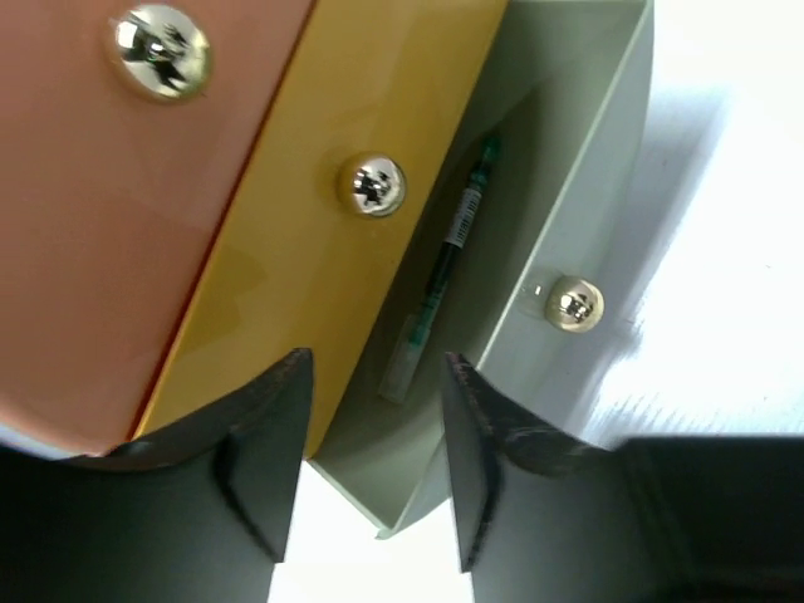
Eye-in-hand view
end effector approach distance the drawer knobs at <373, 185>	5.0 cm
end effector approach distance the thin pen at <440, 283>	8.1 cm
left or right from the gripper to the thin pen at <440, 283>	right
